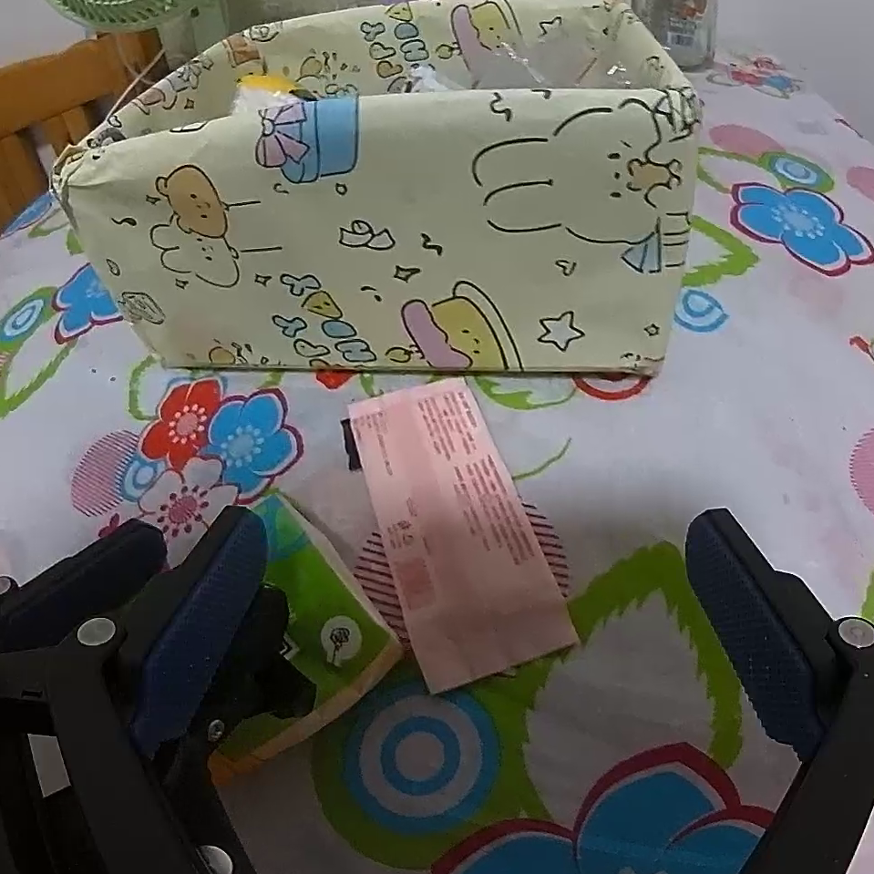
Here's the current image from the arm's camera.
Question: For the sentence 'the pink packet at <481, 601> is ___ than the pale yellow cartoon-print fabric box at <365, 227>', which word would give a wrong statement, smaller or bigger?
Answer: bigger

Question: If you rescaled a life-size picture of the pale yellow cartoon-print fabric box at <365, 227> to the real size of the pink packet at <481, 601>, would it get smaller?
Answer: yes

